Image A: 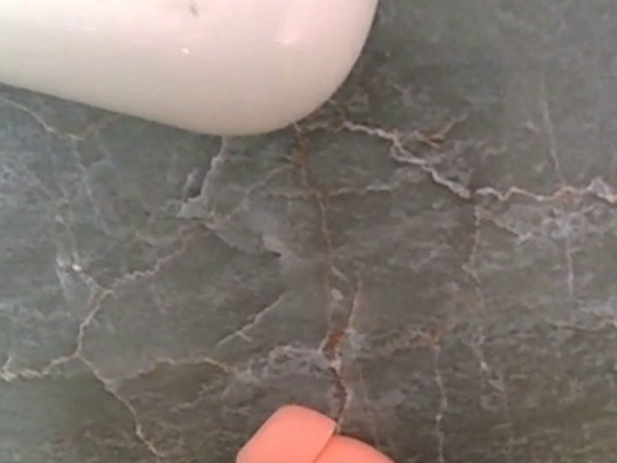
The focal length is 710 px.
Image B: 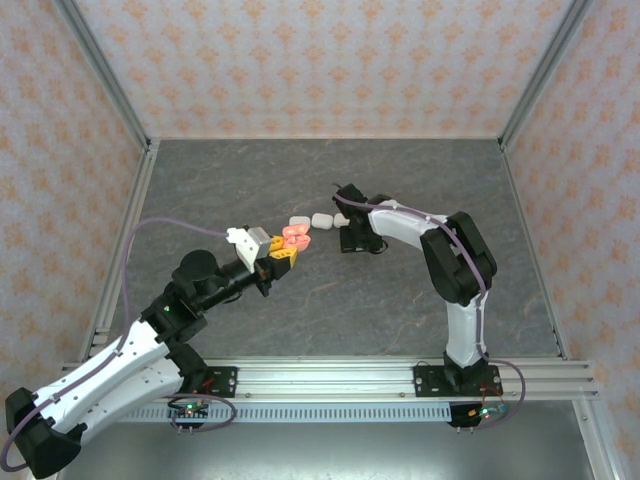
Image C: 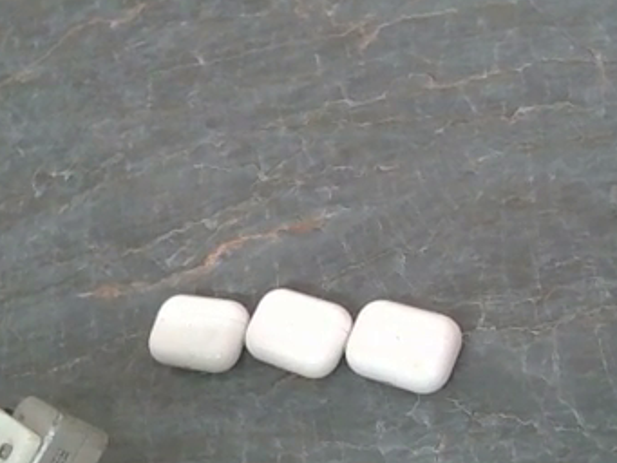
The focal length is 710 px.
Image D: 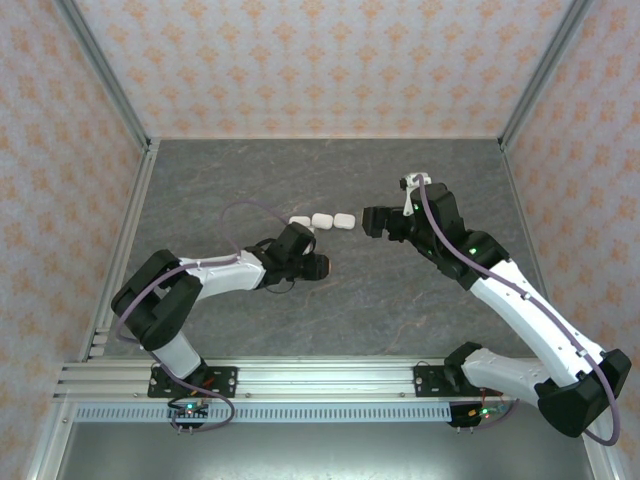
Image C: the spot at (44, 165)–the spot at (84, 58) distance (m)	0.115
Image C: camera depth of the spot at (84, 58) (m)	0.636
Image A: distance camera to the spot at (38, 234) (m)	0.088
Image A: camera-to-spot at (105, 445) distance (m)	0.091
